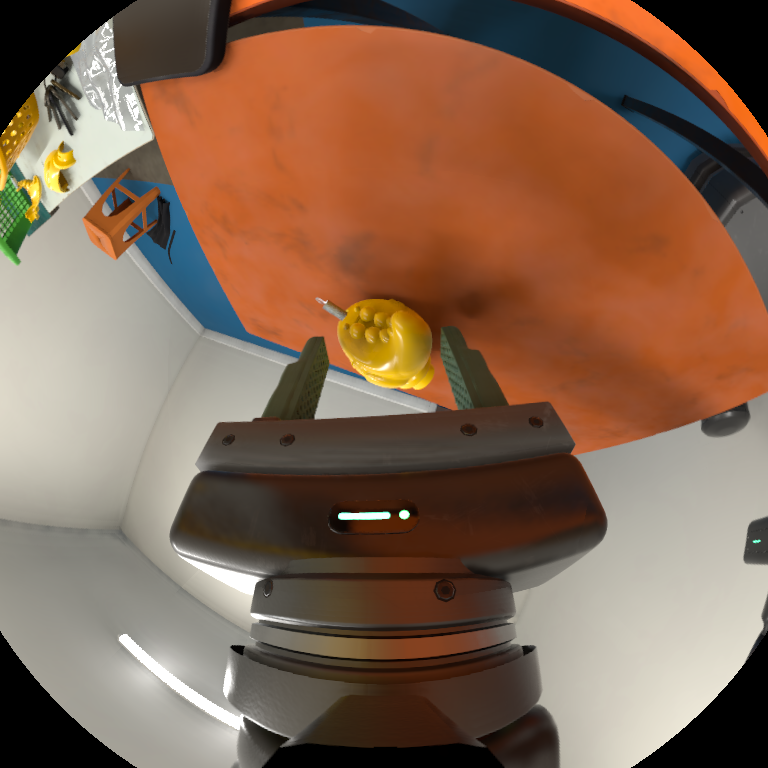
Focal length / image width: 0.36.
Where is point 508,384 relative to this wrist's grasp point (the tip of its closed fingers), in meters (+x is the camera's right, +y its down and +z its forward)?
(0.104, 0.023, 0.051)

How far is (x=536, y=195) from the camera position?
0.253 ft

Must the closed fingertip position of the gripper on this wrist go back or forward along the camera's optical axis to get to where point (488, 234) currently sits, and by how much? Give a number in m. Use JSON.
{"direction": "back", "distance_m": 0.059}

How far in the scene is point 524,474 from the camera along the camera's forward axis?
2.22 inches

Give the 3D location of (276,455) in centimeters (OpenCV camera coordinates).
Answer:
(-2.9, 1.9, 6.9)

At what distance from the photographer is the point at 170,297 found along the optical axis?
1967 mm

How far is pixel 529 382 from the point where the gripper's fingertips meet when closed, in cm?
12.3

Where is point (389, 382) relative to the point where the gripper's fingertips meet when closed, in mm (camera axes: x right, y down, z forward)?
(4, 22, 3)

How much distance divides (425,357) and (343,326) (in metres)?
0.051

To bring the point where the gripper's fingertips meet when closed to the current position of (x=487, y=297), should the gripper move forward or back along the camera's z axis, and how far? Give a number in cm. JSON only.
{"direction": "back", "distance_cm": 2.3}

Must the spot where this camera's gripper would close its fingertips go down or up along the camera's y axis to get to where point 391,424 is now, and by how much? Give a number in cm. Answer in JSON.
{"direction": "down", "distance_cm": 3.4}

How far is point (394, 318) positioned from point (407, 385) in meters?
0.079

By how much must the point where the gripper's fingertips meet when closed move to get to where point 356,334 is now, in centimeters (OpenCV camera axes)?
(-1.5, -0.5, -0.9)

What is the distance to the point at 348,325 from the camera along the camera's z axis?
15.8cm

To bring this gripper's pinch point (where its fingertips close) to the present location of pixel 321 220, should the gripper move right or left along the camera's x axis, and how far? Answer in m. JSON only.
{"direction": "left", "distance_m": 0.033}

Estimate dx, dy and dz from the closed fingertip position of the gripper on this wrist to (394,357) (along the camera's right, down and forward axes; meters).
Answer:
(0.006, 0.009, -0.021)

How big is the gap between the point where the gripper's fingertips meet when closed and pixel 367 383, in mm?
2166

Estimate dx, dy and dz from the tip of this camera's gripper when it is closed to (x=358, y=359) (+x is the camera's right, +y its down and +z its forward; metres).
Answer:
(-0.014, 0.009, -0.006)

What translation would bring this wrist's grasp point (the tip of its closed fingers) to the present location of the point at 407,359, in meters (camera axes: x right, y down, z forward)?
(0.012, 0.011, -0.023)

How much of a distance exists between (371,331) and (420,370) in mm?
41
